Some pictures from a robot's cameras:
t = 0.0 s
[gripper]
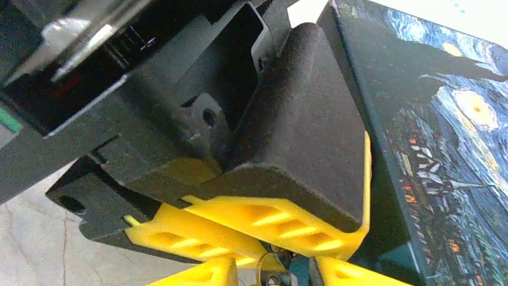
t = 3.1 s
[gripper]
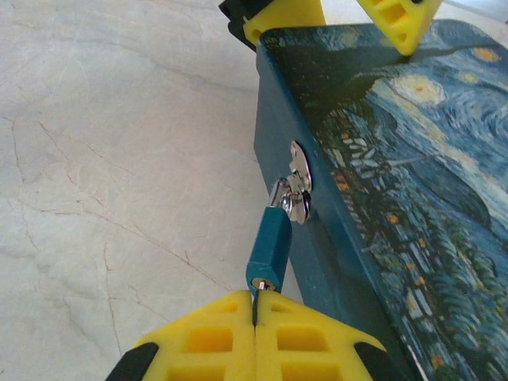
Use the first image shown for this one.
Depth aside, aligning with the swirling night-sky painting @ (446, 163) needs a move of 6.0 centimeters to the right and 1.6 centimeters up.
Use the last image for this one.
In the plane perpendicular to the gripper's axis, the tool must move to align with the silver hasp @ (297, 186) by 1.7 centimeters to the right and 1.9 centimeters up.
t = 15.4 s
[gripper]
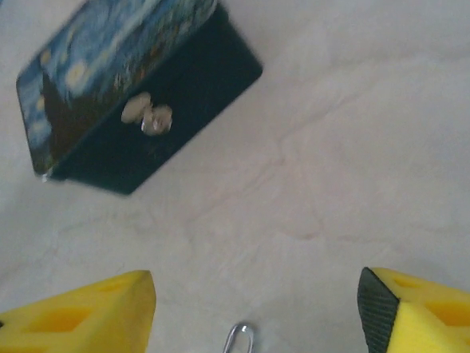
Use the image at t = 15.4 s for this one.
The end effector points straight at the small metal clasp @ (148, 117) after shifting 7.3 centimeters to the left and 0.8 centimeters up.
